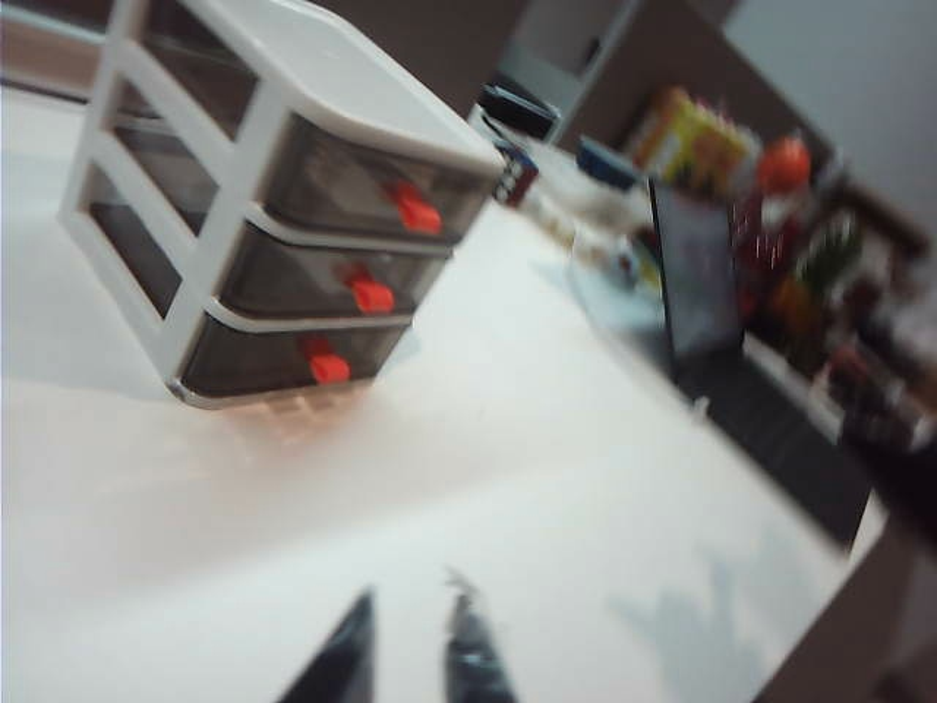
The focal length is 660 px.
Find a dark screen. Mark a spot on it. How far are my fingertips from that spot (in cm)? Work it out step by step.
Where the fingertips would meet: at (415, 619), depth: about 9.5 cm
Dark screen: at (694, 271), depth: about 82.7 cm
Forward = object depth - fingertip depth = 82.7 - 9.5 = 73.2 cm
Right of the fingertips: about 27.5 cm
Down from the fingertips: about -13.9 cm
Straight-line distance = sqrt(forward^2 + right^2 + down^2) = sqrt(73.2^2 + 27.5^2 + (-13.9)^2) = 79.4 cm
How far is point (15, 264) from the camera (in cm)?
32.9
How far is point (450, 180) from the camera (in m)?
0.328
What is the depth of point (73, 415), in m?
0.281
